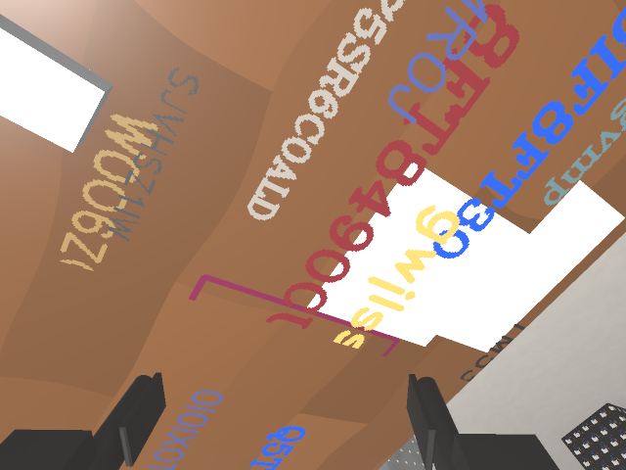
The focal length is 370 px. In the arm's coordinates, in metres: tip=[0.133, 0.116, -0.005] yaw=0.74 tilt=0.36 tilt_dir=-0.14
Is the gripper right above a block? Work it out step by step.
Block: at (47, 88)
Where the gripper would land: (258, 237)
Offset right in the image ≈ -0.058 m
Offset up in the image ≈ 0.070 m
Image right, in the arm's axes = (cos(yaw), sin(yaw)) = (cos(0.74), sin(0.74)) = (0.738, 0.674)
Image up, in the arm's axes = (-sin(yaw), cos(yaw)) = (-0.674, 0.738)
Move = offset right * image right + offset up * image up = -0.058 * (0.738, 0.674) + 0.070 * (-0.674, 0.738) = (-0.090, 0.013) m
Goal = tip + move = (0.133, 0.116) + (-0.090, 0.013) = (0.043, 0.129) m
Distance to move = sqrt((-0.090)^2 + 0.013^2) = 0.091 m
Lined up (within 0.02 m)? 0.091 >= 0.02, so no
